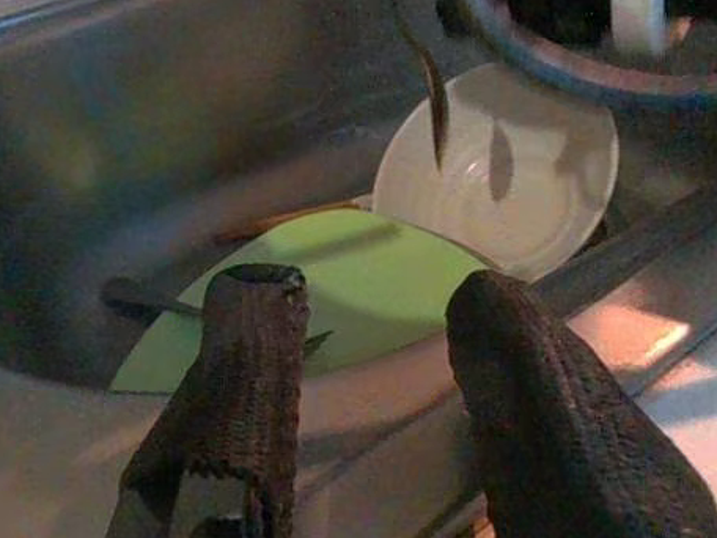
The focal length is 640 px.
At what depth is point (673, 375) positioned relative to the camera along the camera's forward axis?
13.9 cm

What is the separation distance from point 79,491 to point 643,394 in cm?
11.6

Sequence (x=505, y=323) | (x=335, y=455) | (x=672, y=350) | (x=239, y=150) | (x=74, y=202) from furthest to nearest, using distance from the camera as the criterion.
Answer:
(x=239, y=150)
(x=74, y=202)
(x=672, y=350)
(x=335, y=455)
(x=505, y=323)

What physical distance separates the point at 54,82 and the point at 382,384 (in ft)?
1.139

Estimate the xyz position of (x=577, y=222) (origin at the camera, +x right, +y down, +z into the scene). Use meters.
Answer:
(0.130, -0.027, 0.389)

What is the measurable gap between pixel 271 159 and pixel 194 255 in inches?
4.13

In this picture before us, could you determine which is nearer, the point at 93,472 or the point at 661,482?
the point at 661,482

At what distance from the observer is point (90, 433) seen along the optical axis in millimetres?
137

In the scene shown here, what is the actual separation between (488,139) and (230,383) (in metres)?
0.400

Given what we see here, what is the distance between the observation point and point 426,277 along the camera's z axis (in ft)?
1.304

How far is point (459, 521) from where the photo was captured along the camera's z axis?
0.103m

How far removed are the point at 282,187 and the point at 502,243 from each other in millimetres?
181

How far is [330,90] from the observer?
1.696 feet

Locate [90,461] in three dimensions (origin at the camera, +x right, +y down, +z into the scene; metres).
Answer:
(-0.056, 0.040, 0.131)

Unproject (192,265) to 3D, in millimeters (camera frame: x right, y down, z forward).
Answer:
(-120, -2, 456)

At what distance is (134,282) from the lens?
435 millimetres

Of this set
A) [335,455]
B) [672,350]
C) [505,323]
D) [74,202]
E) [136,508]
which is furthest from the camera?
[74,202]

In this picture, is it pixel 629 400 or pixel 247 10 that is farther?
pixel 247 10

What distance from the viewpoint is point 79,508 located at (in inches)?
4.82

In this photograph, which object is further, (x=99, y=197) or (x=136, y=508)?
(x=99, y=197)

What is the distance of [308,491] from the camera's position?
0.106 metres

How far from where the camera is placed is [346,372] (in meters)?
0.139
